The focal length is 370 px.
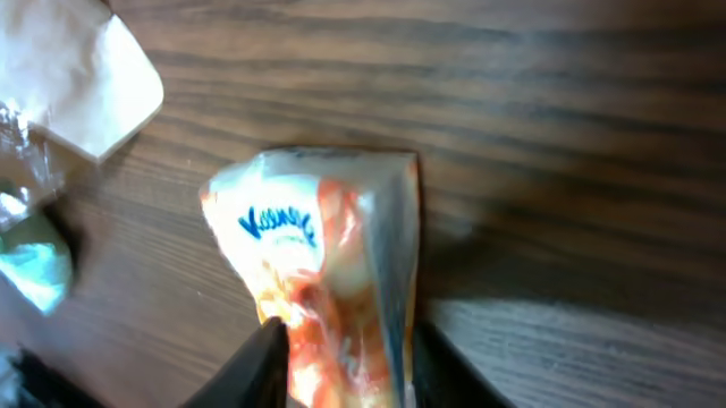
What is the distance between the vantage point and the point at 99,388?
0.365 m

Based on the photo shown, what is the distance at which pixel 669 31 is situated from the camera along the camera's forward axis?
0.057 m

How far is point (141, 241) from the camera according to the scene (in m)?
0.177

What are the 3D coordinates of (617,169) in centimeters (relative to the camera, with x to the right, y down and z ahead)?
(4.9, -0.6, 6.9)

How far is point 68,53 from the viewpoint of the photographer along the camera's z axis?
0.111 metres

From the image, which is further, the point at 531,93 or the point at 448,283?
the point at 448,283

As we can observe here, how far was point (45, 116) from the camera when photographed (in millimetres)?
117

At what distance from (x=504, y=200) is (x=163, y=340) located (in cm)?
22.3

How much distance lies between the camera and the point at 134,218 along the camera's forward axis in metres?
0.170

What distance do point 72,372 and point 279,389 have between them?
47.0cm

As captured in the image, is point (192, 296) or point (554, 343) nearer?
point (554, 343)

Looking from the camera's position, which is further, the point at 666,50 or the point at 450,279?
the point at 450,279

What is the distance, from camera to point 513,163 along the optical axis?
7.8 centimetres

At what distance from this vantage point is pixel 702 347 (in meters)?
0.076

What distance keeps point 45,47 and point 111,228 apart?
0.346ft

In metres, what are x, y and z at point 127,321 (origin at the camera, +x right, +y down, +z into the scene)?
(-0.151, 0.078, 0.238)

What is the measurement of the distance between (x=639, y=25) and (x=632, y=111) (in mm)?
14
